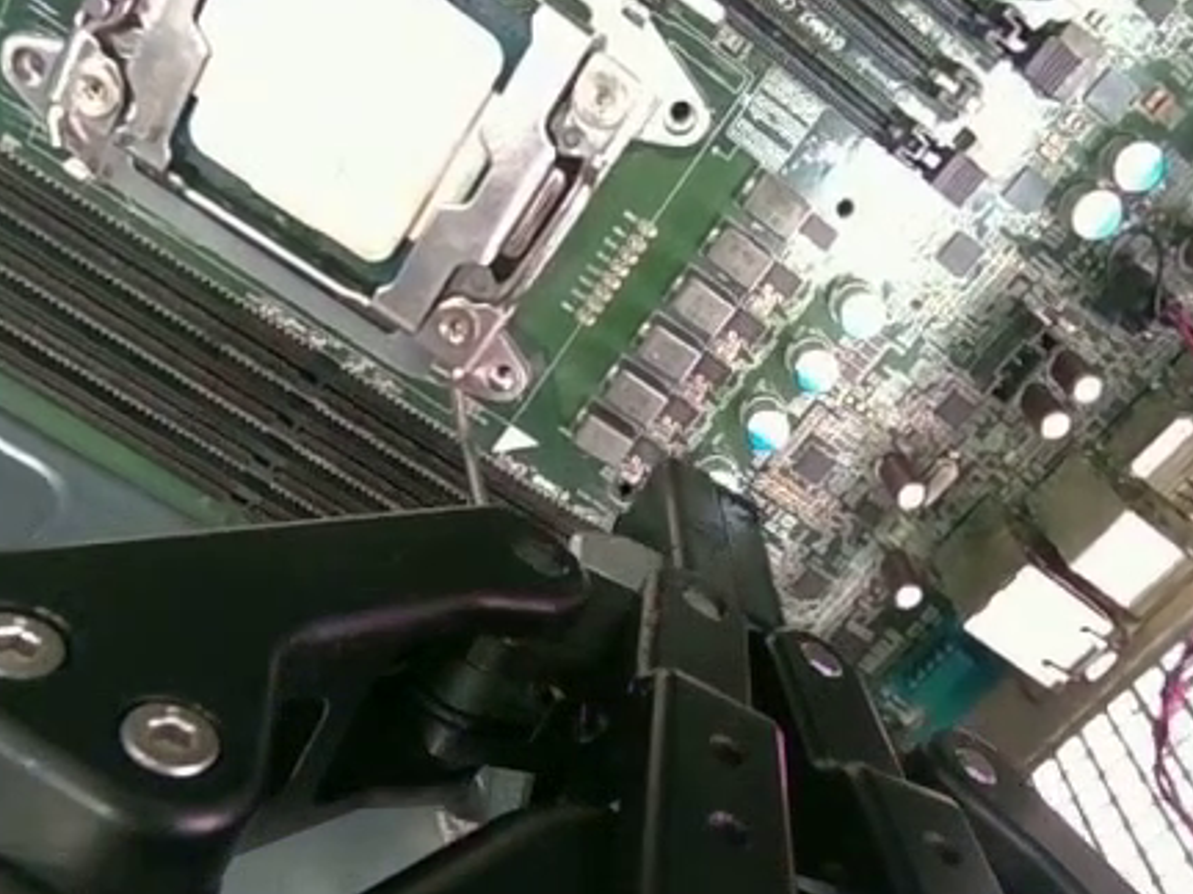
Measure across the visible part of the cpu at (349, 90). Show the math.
Real size ≈ 4.5 cm
Edges: (205, 6), (455, 153)
Apparent size = √((455 - 205)² + (153 - 6)²) = 290 px
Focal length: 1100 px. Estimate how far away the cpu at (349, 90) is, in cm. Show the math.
Depth = focal length × real size / apparent size = 1100 × 4.5 / 290 = 17.1 cm
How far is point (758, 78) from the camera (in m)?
0.182
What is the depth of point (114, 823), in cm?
6.4
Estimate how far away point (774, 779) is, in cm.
9.2
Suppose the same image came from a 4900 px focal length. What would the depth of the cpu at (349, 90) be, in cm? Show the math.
Depth = focal length × real size / apparent size = 4900 × 4.5 / 290 = 76.0 cm
